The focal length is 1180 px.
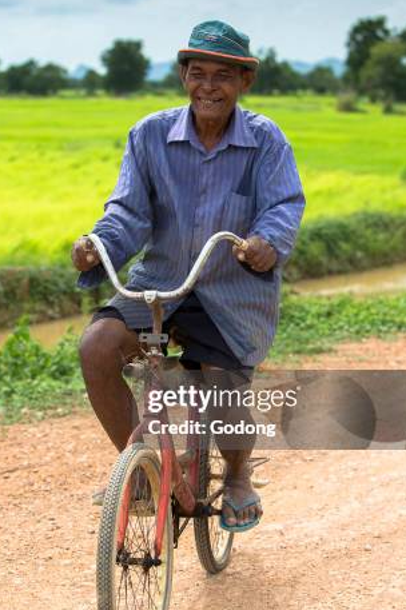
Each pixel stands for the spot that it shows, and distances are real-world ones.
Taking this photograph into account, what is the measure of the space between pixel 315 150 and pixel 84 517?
21865 mm

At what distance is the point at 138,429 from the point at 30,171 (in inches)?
696

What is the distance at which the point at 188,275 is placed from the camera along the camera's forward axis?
3.35m

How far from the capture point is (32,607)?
3.92 meters

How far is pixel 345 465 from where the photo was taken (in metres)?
5.58

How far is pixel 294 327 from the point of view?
9.26 metres

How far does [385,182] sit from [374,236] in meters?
4.68

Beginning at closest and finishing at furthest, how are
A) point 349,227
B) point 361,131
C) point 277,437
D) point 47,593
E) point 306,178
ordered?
point 47,593 < point 277,437 < point 349,227 < point 306,178 < point 361,131

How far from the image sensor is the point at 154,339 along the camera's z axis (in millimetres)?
3306

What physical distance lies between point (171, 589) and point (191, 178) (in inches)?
52.3

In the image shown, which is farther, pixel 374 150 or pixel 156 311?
pixel 374 150

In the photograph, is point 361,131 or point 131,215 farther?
point 361,131

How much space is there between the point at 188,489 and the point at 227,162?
103 centimetres

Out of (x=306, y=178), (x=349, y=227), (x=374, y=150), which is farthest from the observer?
(x=374, y=150)

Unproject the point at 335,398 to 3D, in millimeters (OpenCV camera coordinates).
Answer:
(767, 539, 6819)

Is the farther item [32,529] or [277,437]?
[277,437]

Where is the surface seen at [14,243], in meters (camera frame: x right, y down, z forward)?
(-2.13, -0.69, 13.23)

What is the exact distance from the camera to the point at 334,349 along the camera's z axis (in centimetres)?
850

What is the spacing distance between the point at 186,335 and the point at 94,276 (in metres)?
0.35

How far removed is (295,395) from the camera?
22.4ft

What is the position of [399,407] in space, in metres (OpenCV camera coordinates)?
(1.10, 0.58, 6.63)

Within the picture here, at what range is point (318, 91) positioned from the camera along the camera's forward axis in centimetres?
6643

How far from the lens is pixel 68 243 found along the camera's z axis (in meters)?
13.4
